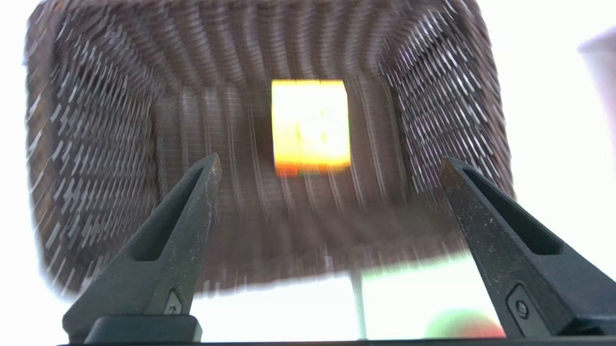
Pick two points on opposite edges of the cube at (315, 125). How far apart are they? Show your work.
Real size ≈ 6.0 cm
Edges: (272, 128), (349, 123)
Apparent size = √((349 - 272)² + (128 - 123)²) = 77 px
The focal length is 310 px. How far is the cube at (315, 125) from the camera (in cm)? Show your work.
Distance = focal length · real size / apparent size = 310 · 6.0 / 77 = 24.2 cm
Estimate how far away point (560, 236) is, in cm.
30.8
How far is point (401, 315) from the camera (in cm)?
28.6
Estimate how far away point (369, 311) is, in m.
0.285
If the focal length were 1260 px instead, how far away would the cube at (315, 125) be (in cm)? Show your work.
Distance = focal length · real size / apparent size = 1260 · 6.0 / 77 = 98.2 cm
